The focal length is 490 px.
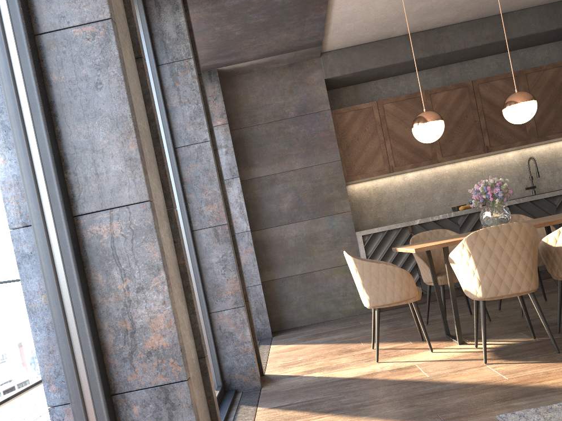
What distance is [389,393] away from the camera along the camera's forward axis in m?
2.81

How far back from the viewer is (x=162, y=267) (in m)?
1.60

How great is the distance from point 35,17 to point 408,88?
5.30 m

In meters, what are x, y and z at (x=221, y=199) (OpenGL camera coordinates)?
(-0.43, 0.08, -3.54)

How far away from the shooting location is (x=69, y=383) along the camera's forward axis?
4.63ft

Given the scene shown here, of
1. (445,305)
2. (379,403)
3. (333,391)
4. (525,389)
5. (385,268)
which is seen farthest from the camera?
(445,305)

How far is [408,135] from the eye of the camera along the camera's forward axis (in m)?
5.94

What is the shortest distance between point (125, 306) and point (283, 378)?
227 centimetres

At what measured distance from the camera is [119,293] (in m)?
1.60

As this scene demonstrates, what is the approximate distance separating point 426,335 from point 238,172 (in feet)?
10.1

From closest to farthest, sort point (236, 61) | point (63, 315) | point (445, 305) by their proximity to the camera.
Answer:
point (63, 315) < point (445, 305) < point (236, 61)

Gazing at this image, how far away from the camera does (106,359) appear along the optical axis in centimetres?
159

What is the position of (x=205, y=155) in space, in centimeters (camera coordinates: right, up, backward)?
(-54, 39, -356)

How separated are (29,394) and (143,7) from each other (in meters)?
3.04

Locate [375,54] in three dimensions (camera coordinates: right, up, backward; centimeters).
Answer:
(108, 178, -587)

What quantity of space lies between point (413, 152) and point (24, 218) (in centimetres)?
512

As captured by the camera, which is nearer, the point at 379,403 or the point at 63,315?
the point at 63,315

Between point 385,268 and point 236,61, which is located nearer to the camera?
point 385,268

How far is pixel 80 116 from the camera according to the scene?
1644 mm

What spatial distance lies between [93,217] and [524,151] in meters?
5.92

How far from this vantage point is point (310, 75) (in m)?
5.87

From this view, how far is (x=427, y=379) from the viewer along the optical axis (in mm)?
2924

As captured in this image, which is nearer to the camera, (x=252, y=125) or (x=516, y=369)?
(x=516, y=369)
